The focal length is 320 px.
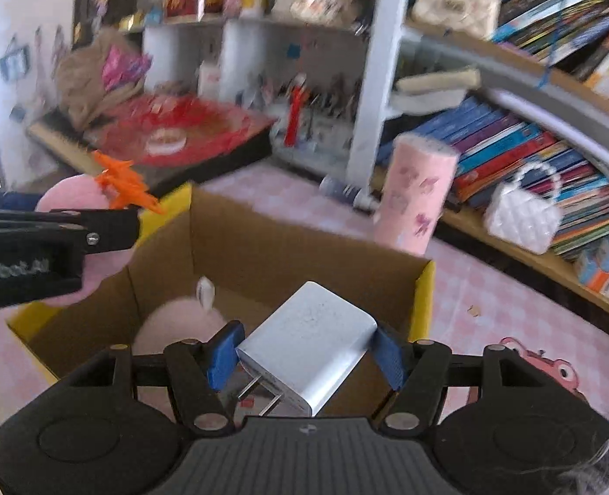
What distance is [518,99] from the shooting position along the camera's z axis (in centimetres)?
38.7

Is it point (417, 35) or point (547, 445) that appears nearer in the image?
point (547, 445)

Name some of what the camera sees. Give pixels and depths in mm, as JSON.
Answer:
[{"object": "small white tag", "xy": [205, 293], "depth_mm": 216}, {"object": "pink checked tablecloth", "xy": [484, 292], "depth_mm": 422}]

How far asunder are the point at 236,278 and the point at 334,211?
0.248 meters

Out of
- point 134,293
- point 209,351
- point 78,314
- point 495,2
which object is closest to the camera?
point 209,351

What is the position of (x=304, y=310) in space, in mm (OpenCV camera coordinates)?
(0, 27, 135)

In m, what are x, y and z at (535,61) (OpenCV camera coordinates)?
(0.332, -0.269, 0.320)

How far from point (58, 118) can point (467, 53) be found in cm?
116.5

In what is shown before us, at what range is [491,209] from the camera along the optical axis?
1.527 ft

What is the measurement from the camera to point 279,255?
307mm

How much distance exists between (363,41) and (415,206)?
1.847 feet

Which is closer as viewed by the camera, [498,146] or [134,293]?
[134,293]

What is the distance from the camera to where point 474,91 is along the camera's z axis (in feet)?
1.532

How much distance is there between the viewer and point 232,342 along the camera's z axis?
115mm

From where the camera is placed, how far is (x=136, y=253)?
0.835ft

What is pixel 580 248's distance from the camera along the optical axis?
1.410 feet

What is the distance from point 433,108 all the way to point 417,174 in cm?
18.1

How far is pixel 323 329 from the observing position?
0.129 m
